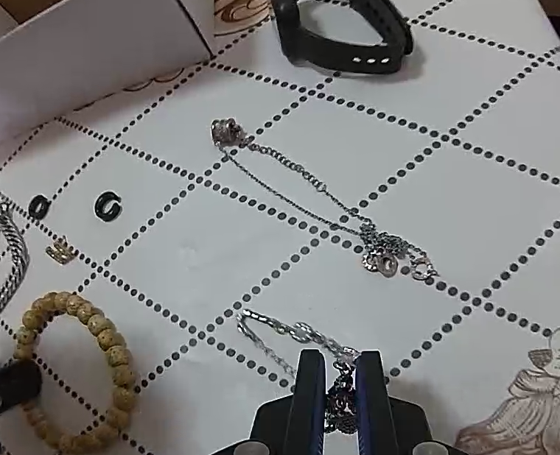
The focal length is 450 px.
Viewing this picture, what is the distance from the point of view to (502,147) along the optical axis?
0.168 m

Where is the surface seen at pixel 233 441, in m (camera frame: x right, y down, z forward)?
(-0.020, 0.082, 0.161)

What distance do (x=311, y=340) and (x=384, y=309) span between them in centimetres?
2.9

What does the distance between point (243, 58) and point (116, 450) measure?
195mm

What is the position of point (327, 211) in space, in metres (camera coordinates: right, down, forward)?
(0.019, -0.006, 0.180)

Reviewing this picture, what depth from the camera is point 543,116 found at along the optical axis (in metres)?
0.166

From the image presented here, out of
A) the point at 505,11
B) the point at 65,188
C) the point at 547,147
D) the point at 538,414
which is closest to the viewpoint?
the point at 538,414

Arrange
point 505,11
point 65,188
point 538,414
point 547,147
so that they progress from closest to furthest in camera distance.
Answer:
point 538,414 < point 547,147 < point 505,11 < point 65,188

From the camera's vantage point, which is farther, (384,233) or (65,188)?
(65,188)

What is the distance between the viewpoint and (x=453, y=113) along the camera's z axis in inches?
7.03

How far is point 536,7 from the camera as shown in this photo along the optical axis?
7.28 inches

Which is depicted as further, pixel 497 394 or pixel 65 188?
pixel 65 188

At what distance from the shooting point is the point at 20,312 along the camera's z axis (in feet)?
0.698

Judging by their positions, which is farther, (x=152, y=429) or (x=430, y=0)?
(x=430, y=0)

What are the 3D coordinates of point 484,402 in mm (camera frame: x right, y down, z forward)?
(71, 62, 140)

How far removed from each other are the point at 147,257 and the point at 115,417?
7.2 cm

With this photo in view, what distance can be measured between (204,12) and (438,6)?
0.120 meters

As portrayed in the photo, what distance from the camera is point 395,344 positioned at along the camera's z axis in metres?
0.156

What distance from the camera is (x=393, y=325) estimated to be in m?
0.159

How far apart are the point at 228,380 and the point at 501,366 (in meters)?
0.103

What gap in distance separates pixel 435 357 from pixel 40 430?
0.185 metres

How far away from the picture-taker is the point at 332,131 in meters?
0.192

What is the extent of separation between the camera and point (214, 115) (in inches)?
8.38
